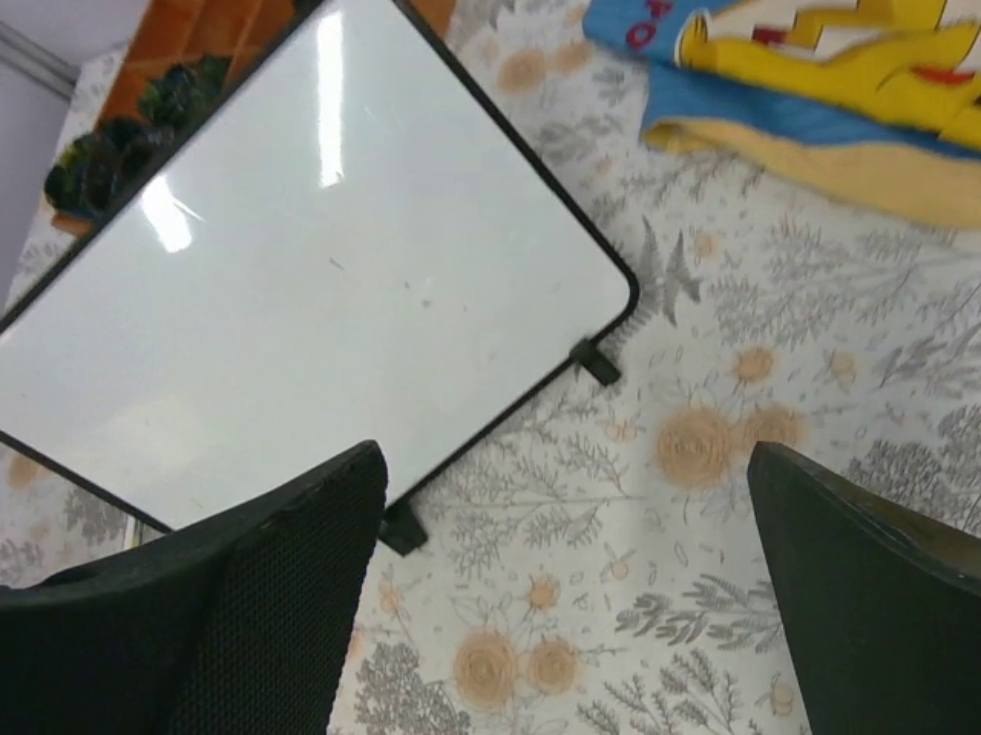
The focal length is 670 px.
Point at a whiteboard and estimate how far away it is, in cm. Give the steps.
Position in the image: (348, 276)
Opposite edges: (152, 176), (427, 477)
Size in pixels = √((427 - 152)² + (477 - 176)²) = 408 px
Physical size ≈ 20.5 cm
Depth = focal length · physical size / size in pixels = 670 · 20.5 / 408 = 33.7 cm
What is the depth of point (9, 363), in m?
0.32
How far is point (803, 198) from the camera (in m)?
0.38
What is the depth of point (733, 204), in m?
0.39
